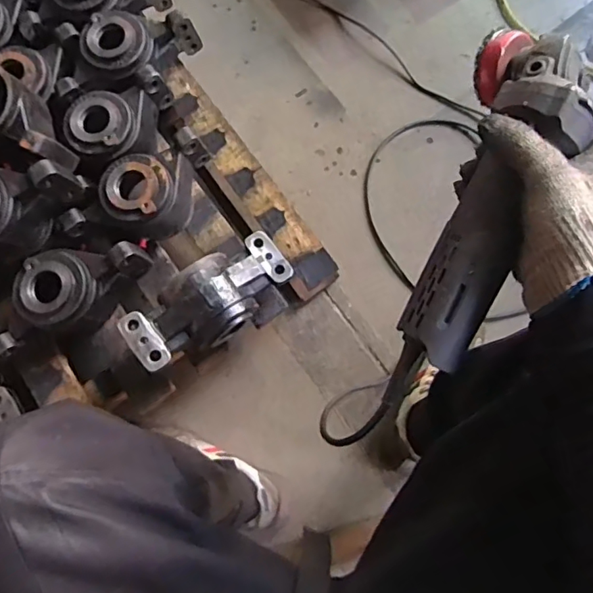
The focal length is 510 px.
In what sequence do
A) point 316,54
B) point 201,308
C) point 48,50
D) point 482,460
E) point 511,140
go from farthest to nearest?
1. point 316,54
2. point 48,50
3. point 201,308
4. point 482,460
5. point 511,140

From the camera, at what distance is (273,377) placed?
2.801 ft

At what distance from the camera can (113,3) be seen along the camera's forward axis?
0.788 m

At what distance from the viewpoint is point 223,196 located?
893 millimetres

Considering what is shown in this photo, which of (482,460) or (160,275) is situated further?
(160,275)

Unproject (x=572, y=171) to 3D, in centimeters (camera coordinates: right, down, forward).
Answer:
(18.5, -8.4, 31.8)

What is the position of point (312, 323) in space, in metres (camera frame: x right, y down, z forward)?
(0.030, 0.042, 0.858)

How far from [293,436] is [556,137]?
62.8cm

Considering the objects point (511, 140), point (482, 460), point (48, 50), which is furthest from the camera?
point (48, 50)

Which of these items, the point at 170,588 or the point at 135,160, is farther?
the point at 135,160

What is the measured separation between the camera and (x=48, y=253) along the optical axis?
73.0 centimetres

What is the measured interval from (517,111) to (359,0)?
699 millimetres

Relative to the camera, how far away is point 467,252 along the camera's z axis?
0.355 meters

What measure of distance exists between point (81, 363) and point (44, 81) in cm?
41.9

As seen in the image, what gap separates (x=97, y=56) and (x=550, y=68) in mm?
654

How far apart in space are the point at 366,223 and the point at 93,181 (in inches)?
16.94

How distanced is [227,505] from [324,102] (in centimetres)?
66.3

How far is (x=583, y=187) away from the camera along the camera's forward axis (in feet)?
1.036

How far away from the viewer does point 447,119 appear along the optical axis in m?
0.848

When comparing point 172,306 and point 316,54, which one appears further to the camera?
point 316,54

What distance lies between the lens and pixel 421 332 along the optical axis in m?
0.370

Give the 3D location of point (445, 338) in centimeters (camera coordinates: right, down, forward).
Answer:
(10.9, 3.0, 36.4)

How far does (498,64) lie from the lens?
383mm
